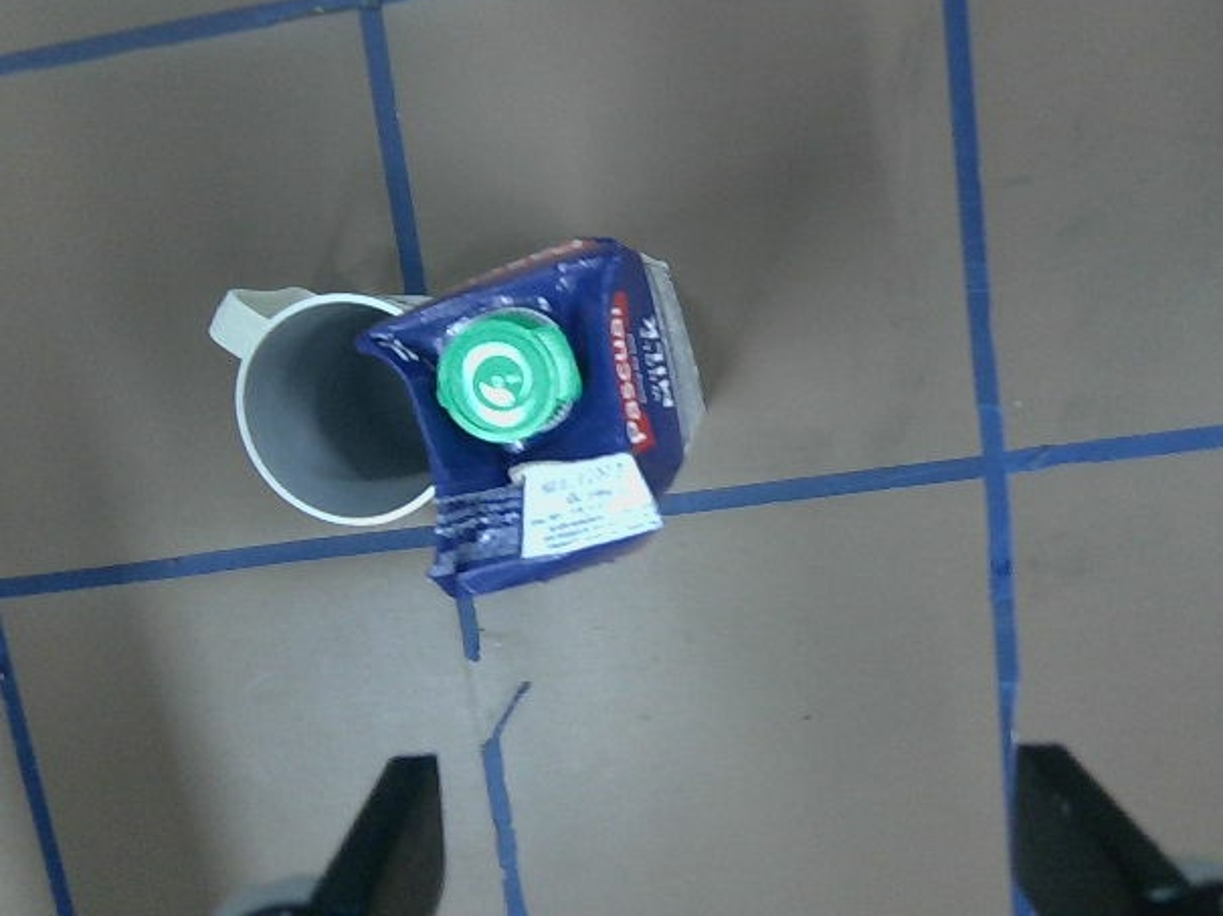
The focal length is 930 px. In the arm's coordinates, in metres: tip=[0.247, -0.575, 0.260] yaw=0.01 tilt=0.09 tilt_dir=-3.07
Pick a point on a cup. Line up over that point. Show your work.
Cup: at (326, 411)
Going straight down, the gripper lands at: (732, 502)
Gap right in the picture ≈ -0.166 m
Gap up in the picture ≈ 0.047 m
Picture right, in the arm's axes = (cos(yaw), sin(yaw)) = (cos(0.01), sin(0.01)) = (1.000, 0.010)
Picture up, in the arm's axes = (-sin(yaw), cos(yaw)) = (-0.010, 1.000)
Move = gap right * picture right + gap up * picture up = -0.166 * (1.000, 0.010) + 0.047 * (-0.010, 1.000) = (-0.166, 0.045) m
Goal = tip + move = (0.247, -0.575) + (-0.166, 0.045) = (0.081, -0.530) m
Length of the move = sqrt((-0.166)^2 + 0.045^2) = 0.172 m
Already lined up (within 0.02 m)? 0.172 >= 0.02, so no
